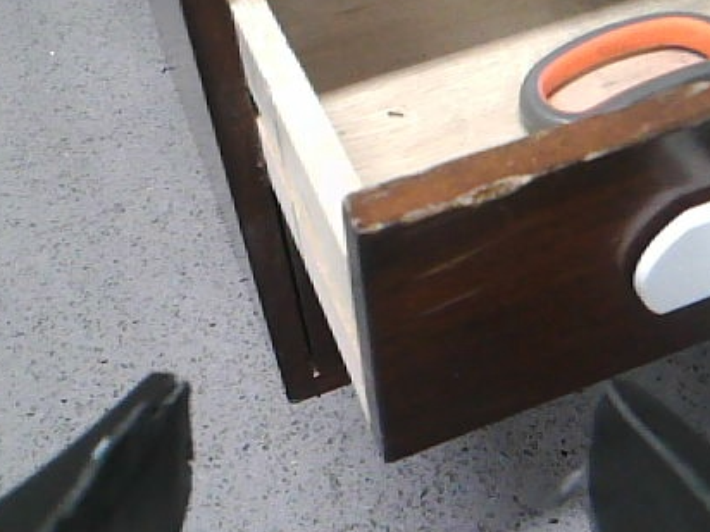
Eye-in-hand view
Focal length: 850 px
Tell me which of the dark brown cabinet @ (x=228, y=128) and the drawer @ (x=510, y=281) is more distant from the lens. The dark brown cabinet is further.
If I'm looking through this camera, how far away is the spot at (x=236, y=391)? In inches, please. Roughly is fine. It's roughly 14in from the lens.
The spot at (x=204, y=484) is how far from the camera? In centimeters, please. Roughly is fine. About 32cm from the camera.
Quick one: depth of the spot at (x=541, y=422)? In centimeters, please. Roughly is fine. I'd estimate 32cm.
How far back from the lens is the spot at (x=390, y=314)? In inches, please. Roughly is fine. Somewhere near 6in.
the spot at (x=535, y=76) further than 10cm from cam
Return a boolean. True
